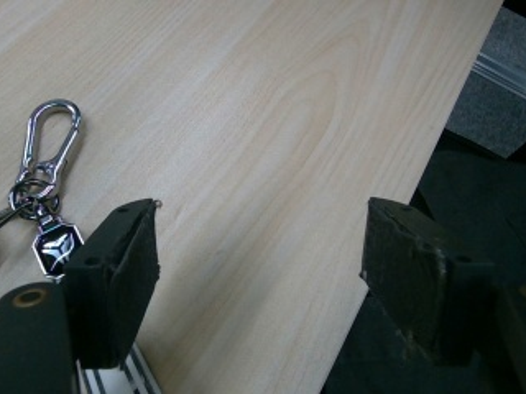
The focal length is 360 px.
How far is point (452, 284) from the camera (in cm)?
6.6
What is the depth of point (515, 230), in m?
0.277
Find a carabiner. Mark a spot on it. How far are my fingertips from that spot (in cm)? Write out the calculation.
Where the fingertips would meet: pixel (263, 220), depth: about 11.4 cm
Carabiner: pixel (43, 171), depth: about 14.0 cm
Ahead = object depth - fingertip depth = 14.0 - 11.4 = 2.6 cm
Right of the fingertips: about -8.4 cm
Down from the fingertips: about -1.8 cm
Distance = sqrt(ahead^2 + right^2 + down^2) = sqrt(2.6^2 + (-8.4)^2 + (-1.8)^2) = 9.0 cm
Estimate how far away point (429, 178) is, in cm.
28.9
